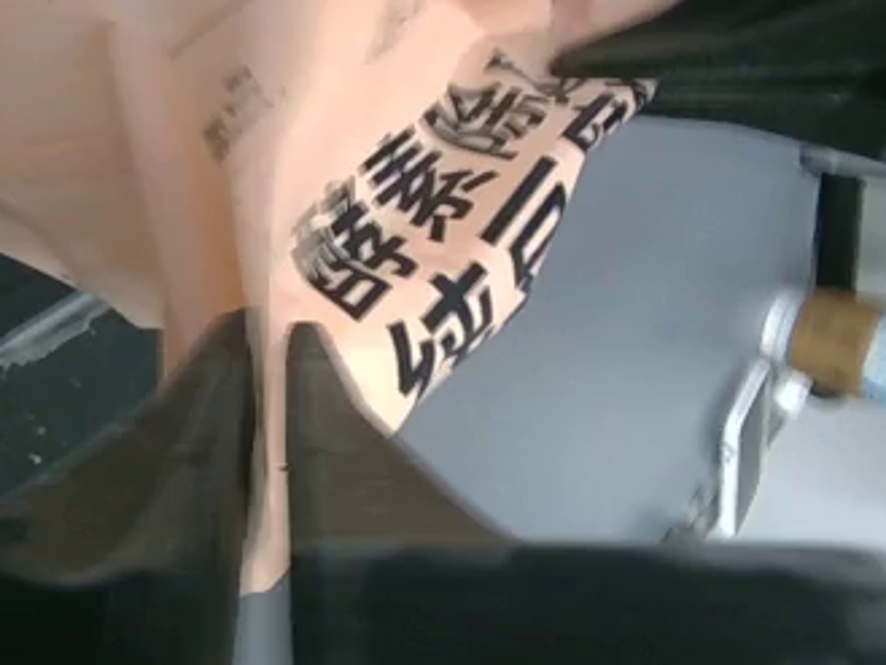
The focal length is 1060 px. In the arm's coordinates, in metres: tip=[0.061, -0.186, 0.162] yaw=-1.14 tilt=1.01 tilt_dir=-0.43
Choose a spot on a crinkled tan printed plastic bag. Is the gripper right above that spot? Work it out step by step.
Crinkled tan printed plastic bag: at (200, 44)
Going straight down, the gripper lands at: (64, 260)
Offset right in the image ≈ 0.018 m
Offset up in the image ≈ 0.036 m
Image right, in the arm's axes = (cos(yaw), sin(yaw)) = (cos(-1.14), sin(-1.14)) = (0.418, -0.909)
Image up, in the arm's axes = (-sin(yaw), cos(yaw)) = (0.909, 0.418)
Move = offset right × image right + offset up × image up = 0.018 × (0.418, -0.909) + 0.036 × (0.909, 0.418) = (0.040, -0.001) m
Target = tip + move = (0.061, -0.186) + (0.040, -0.001) = (0.101, -0.187) m
Length of the move = √(0.040² + (-0.001)²) = 0.040 m
Lined up (within 0.02 m)? 0.040 ≥ 0.02, so no
